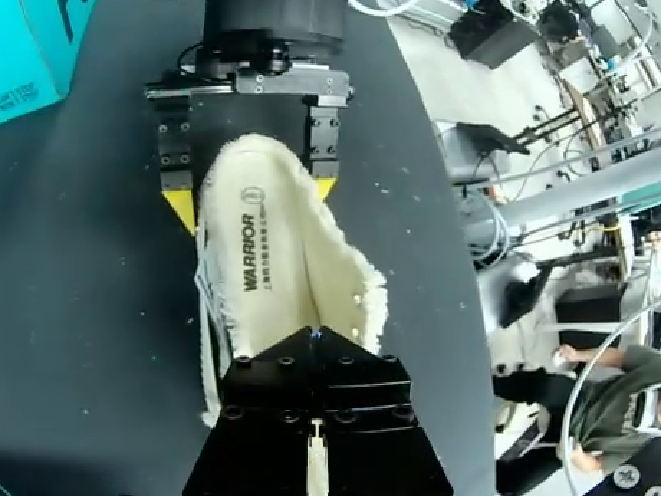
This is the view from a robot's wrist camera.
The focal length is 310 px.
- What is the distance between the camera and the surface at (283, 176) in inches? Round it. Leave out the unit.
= 8
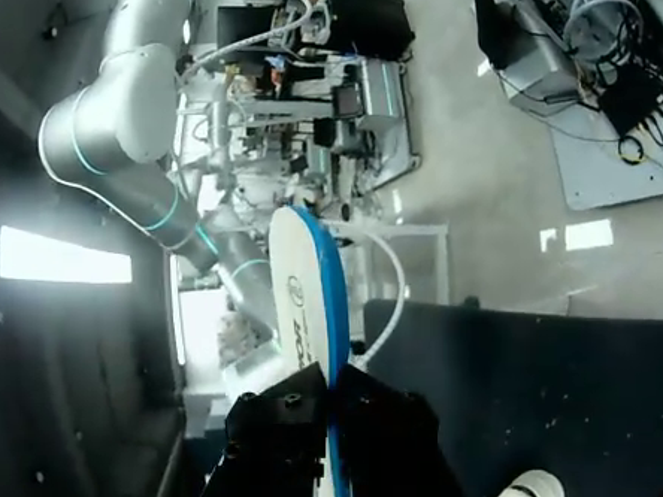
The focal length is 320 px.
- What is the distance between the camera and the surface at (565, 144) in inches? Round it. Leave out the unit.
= 30
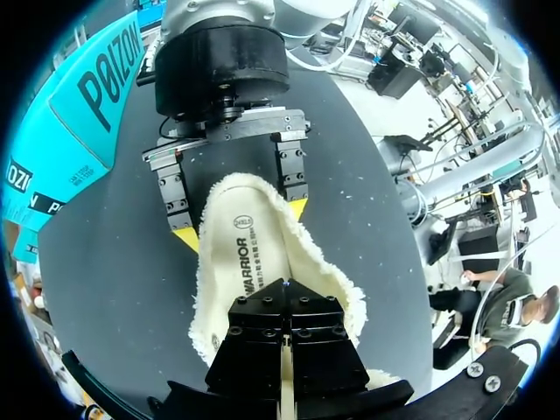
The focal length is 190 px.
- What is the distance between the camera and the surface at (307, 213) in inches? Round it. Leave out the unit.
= 8
